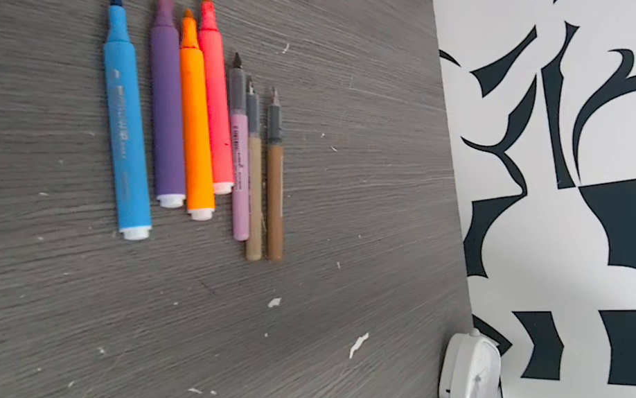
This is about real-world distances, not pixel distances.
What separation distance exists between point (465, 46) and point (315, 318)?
494mm

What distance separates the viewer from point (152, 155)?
29.0 centimetres

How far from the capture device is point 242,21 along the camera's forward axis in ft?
1.185

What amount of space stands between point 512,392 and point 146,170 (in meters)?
0.624

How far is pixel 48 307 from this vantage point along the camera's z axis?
0.793 ft

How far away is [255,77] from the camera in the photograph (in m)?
0.365

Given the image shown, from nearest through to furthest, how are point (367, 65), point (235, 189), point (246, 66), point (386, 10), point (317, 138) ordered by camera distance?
point (235, 189) → point (246, 66) → point (317, 138) → point (367, 65) → point (386, 10)

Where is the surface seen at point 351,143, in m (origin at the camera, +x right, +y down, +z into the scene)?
(0.037, -0.050, 0.454)

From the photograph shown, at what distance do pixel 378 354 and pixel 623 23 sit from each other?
0.504 m

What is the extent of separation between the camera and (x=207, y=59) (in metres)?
0.315

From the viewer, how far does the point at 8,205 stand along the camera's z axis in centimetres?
23.6

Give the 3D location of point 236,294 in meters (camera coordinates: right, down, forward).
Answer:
(-0.051, 0.060, 0.324)

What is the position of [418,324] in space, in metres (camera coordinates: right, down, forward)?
(0.118, 0.134, 0.514)

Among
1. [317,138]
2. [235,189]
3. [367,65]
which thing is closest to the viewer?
[235,189]

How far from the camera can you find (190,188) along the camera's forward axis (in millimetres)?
296

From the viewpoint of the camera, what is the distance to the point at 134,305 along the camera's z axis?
0.890 feet

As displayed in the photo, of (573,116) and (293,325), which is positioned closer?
(293,325)

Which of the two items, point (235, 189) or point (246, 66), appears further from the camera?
point (246, 66)

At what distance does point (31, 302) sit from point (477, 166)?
1.952 feet

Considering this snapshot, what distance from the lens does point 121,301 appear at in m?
0.267

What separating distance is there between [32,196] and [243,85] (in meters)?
0.145

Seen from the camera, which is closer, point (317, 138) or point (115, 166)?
point (115, 166)

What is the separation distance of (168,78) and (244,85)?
6.1 cm
